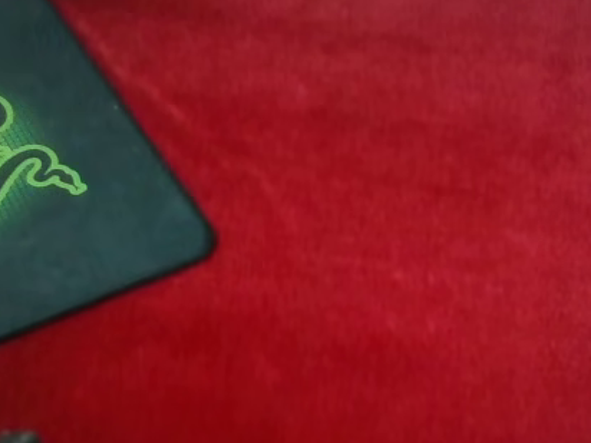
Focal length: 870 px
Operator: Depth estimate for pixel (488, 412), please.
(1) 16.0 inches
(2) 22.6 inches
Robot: 1
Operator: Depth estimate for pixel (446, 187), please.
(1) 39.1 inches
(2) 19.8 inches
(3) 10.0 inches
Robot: 2
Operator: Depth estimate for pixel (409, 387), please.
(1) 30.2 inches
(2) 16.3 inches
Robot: 2
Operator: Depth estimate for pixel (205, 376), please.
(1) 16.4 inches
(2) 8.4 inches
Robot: 1
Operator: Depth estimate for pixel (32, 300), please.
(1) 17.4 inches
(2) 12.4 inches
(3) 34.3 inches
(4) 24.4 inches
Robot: 1
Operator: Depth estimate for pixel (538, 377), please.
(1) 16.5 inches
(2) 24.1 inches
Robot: 1
